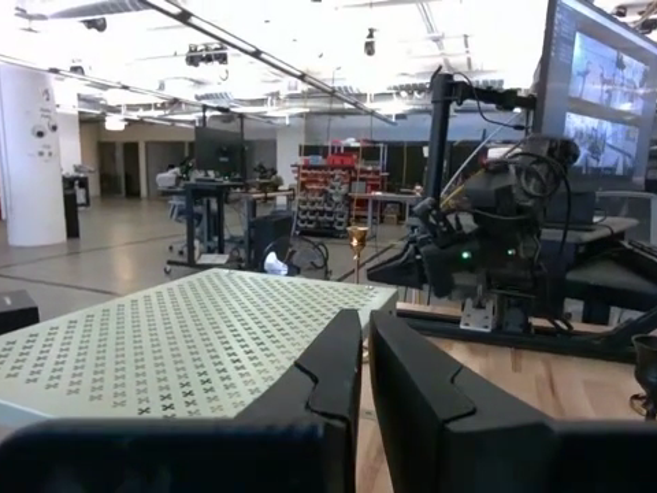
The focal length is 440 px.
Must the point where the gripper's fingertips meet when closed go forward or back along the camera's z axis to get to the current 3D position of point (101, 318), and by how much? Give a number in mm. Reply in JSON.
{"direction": "forward", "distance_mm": 249}

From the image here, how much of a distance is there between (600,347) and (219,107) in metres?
4.698

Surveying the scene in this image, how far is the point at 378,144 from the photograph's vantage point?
14.528 feet

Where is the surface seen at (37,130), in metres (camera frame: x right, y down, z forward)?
(-2.621, -1.041, 3.946)

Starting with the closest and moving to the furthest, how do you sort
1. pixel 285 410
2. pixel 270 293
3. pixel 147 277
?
pixel 285 410 → pixel 270 293 → pixel 147 277

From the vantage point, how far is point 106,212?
492.2 cm

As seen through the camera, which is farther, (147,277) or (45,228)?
(45,228)

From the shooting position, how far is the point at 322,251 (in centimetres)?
356.3

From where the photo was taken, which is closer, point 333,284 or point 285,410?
point 285,410

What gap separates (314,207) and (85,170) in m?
2.759

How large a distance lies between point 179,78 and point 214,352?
196.35 inches

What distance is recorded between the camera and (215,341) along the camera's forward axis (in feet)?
1.046

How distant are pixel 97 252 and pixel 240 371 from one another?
388.5cm

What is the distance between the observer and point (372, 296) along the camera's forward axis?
43.8 cm

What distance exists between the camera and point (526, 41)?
4.342 metres

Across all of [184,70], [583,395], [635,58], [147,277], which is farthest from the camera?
[184,70]

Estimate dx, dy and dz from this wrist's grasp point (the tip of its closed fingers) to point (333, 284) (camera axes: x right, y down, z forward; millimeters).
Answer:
(-4, 21, 370)

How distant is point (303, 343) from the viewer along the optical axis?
1.049 ft

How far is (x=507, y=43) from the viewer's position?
14.314 ft

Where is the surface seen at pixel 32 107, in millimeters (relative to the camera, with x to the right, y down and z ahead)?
(-2637, -1235, 3896)

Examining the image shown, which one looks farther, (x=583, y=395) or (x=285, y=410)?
(x=583, y=395)

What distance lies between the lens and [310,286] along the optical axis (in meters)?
0.466

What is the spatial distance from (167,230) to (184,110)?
4.540 ft

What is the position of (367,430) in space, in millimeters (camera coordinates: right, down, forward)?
(41, 194, 464)

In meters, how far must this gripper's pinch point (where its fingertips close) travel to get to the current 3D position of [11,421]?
0.222

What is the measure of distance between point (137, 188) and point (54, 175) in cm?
101.3

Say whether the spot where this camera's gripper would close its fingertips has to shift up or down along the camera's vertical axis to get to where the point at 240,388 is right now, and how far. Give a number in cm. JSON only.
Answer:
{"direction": "down", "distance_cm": 6.1}
